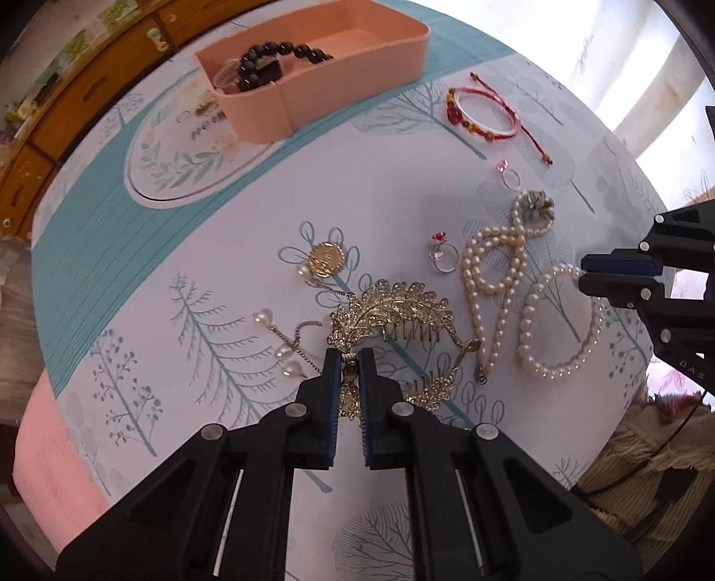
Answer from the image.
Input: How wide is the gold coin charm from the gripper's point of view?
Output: Roughly 0.020m
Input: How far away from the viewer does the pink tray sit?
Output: Roughly 0.133m
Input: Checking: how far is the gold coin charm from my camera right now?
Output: Roughly 0.146m
